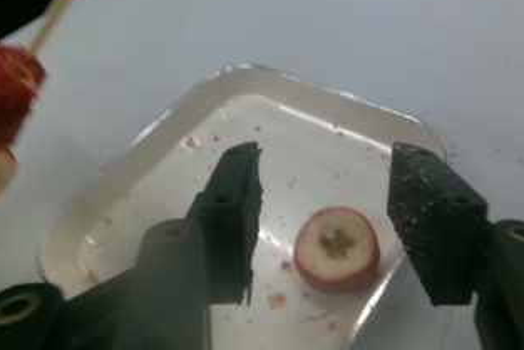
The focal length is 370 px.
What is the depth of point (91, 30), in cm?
35.4
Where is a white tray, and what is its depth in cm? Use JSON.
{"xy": [325, 134], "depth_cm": 18.9}
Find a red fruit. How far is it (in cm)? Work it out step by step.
Position in the image: (335, 257)
Endpoints: (337, 206), (337, 292)
Size in pixels = 292 − 206 = 86 px
Actual size ≈ 3.1 cm
Distance from the camera = focal length × actual size ÷ size in pixels = 370 × 3.1 ÷ 86 = 13.3 cm
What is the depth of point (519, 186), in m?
0.149
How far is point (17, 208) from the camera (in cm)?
21.6
